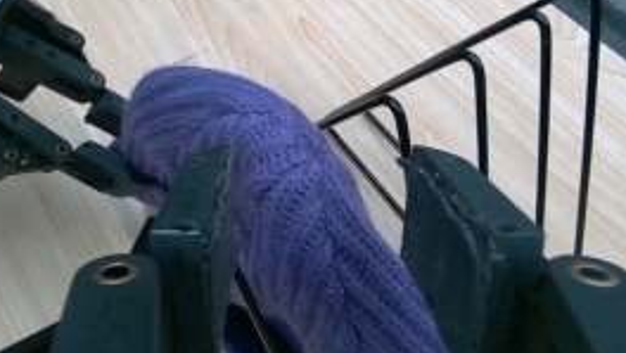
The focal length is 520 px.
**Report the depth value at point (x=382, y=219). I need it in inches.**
12.9 in

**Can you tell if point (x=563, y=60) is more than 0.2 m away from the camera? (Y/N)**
Y

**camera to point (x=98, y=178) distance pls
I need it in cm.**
23.4 cm

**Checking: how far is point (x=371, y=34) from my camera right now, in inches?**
15.8 in

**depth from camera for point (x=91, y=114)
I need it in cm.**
25.2 cm

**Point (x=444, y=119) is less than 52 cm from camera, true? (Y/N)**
Y

